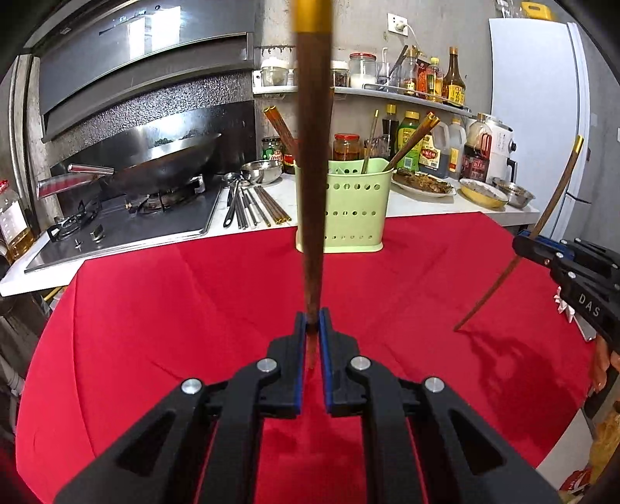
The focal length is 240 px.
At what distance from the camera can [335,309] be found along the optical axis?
0.276 meters

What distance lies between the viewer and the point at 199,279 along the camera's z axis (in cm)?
31.8

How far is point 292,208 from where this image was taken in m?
0.517

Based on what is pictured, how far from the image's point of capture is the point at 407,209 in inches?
20.51

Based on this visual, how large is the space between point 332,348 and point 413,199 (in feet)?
1.914

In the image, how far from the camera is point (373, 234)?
358 mm

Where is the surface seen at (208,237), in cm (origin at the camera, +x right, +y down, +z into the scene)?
(-18.6, -4.4, 41.2)

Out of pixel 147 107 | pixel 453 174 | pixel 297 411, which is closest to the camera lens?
pixel 297 411

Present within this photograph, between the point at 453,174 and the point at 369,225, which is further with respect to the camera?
the point at 453,174

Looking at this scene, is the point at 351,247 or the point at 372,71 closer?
the point at 351,247

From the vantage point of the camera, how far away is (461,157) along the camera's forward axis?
724 millimetres

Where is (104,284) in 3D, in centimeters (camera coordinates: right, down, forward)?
(-35.5, 4.0, 29.9)

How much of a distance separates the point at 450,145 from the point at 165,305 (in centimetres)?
100.0

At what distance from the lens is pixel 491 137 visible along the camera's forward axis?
584mm

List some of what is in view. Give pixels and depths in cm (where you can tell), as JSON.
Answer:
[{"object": "white fridge", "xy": [539, 116]}, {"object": "white counter", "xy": [419, 204], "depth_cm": 55.2}, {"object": "wok", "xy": [163, 163], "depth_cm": 39.7}, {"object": "gold cap", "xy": [313, 16]}, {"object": "light green perforated utensil holder", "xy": [355, 206], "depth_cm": 32.7}]

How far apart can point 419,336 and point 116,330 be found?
38.1 cm

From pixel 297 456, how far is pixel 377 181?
327 millimetres

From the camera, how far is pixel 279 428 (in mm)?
164
